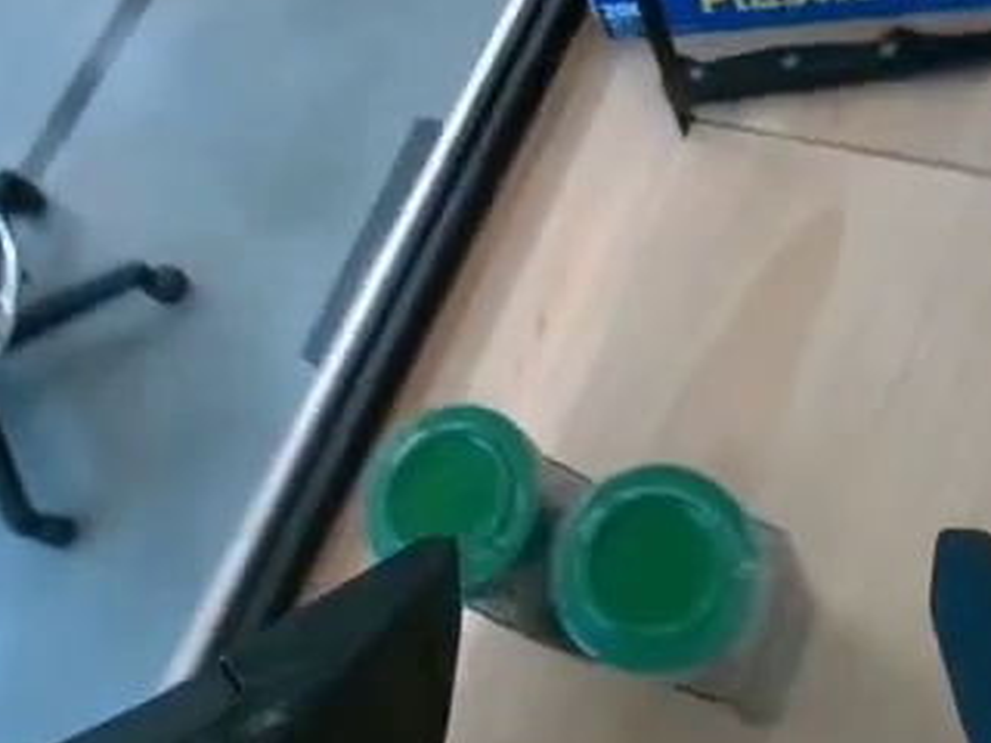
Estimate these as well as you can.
the green lid at [658, 552]_width	0.043 m
